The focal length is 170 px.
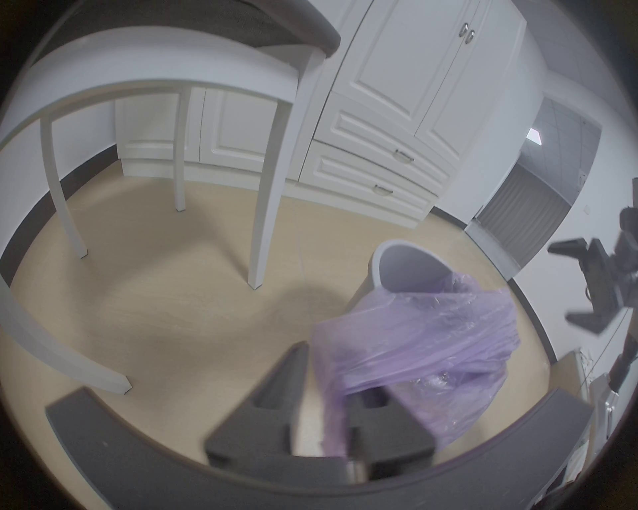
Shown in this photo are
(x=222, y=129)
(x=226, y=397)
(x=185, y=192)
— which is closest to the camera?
(x=226, y=397)

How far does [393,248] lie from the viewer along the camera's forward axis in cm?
21.0

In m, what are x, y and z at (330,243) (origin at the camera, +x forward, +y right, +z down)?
(0.594, 0.040, -0.044)

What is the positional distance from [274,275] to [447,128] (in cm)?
95.4

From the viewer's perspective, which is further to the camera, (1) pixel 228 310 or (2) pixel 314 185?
(2) pixel 314 185

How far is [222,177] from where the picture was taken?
1.965 feet

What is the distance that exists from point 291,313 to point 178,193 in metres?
0.474

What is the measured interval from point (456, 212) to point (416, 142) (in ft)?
5.587

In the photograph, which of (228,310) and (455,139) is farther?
(455,139)

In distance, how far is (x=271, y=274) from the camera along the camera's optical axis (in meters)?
0.416

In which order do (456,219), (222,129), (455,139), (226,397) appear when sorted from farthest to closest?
(456,219), (455,139), (222,129), (226,397)

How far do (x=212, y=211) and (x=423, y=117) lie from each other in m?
0.892

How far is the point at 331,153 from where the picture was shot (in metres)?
0.609

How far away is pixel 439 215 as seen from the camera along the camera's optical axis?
172.4 centimetres

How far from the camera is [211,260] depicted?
0.374 metres

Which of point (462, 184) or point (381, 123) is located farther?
point (462, 184)

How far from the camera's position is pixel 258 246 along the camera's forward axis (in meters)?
0.287

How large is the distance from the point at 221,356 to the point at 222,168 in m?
0.642

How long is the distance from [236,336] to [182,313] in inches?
4.57

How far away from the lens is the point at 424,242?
0.950 meters

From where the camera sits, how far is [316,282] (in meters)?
0.450

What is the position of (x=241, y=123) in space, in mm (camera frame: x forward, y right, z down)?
(465, -264, -451)

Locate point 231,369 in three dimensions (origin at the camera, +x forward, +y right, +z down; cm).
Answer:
(24.0, -14.9, 19.3)
